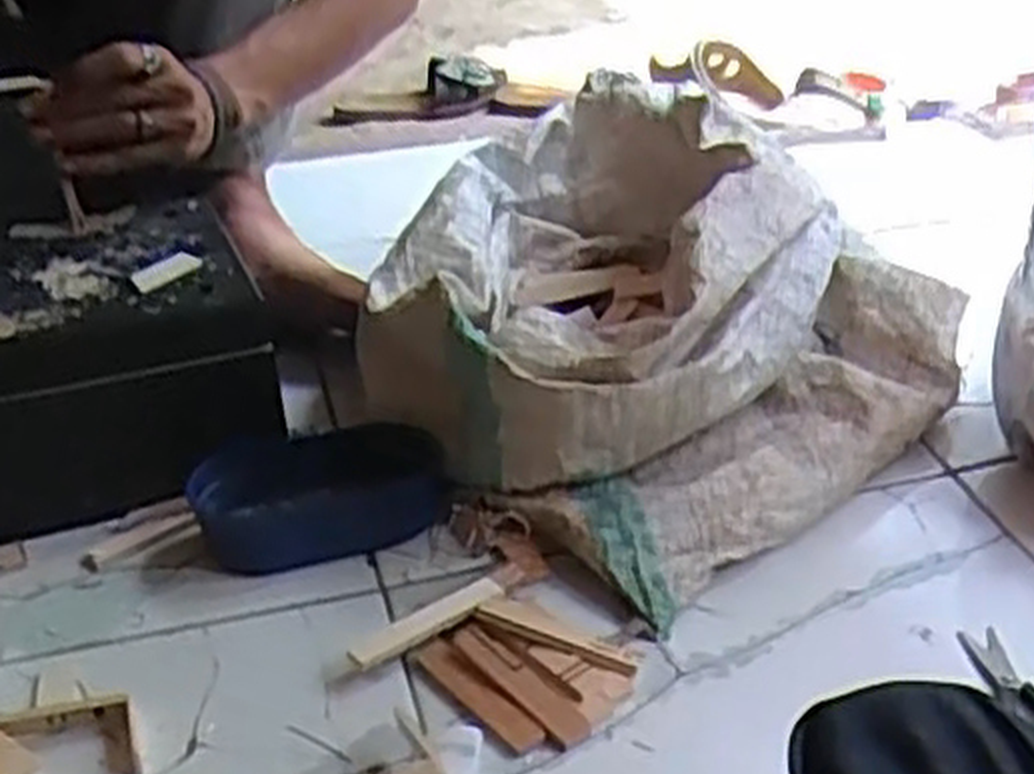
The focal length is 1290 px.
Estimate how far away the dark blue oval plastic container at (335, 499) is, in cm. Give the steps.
Endpoints: (195, 519), (445, 470)
Physical size ≈ 16.5 cm
Apparent size = √((445 − 195)² + (519 − 470)²) = 255 px
Depth = focal length × physical size ÷ apparent size = 1290 × 16.5 ÷ 255 = 83.5 cm
